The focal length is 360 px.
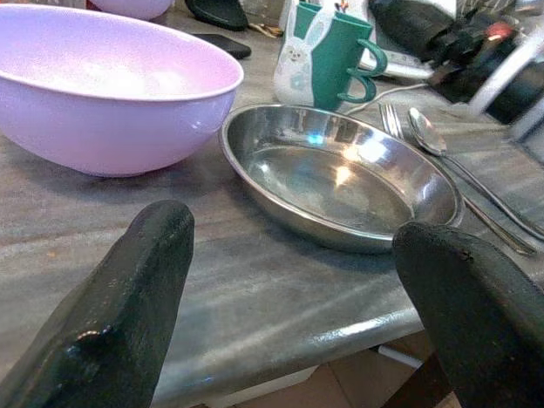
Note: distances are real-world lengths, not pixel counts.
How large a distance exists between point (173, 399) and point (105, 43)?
0.223 meters

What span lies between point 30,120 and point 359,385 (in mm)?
973

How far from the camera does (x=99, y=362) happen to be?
0.181ft

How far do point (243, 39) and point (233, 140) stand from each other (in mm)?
418

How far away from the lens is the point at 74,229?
0.161m

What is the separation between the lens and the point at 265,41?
1.978ft

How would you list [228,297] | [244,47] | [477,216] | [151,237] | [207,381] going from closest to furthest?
[151,237]
[207,381]
[228,297]
[477,216]
[244,47]

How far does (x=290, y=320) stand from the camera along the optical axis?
5.94 inches

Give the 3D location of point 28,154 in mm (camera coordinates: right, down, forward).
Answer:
(-135, -27, 195)

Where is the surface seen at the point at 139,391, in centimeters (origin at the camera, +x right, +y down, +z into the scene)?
(-2.5, 3.6, 6.7)

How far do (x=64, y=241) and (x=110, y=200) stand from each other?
0.113ft

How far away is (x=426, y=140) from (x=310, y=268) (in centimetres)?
24.8

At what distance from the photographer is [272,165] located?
0.797 feet

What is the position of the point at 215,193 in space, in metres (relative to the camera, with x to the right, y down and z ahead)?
(-0.033, -0.006, 0.210)

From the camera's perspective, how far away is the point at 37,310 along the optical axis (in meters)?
0.126

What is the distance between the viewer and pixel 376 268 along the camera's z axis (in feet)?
0.630

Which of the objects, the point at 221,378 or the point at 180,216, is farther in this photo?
the point at 221,378

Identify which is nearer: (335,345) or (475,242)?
(475,242)

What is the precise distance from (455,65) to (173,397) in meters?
0.304

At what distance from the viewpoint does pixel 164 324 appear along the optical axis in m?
0.078

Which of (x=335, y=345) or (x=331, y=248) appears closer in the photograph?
(x=335, y=345)

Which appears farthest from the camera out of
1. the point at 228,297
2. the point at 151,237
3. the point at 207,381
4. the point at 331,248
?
the point at 331,248

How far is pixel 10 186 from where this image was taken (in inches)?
6.80
